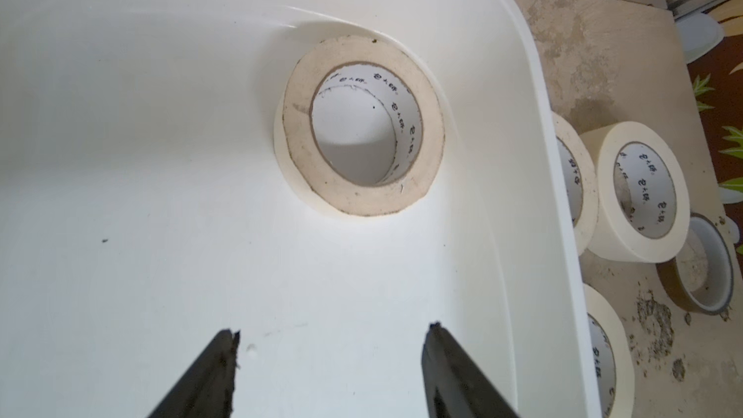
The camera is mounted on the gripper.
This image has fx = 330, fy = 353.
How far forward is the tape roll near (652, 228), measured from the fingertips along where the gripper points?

Looks like 18.3 cm.

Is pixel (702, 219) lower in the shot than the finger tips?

No.

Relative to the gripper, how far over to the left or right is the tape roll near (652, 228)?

Estimate: 29.0 cm right.

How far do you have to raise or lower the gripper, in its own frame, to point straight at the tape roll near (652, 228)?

It's 10.2 cm down in the gripper's frame.

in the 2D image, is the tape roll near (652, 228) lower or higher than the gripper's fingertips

The tape roll near (652, 228) is higher in the 2D image.

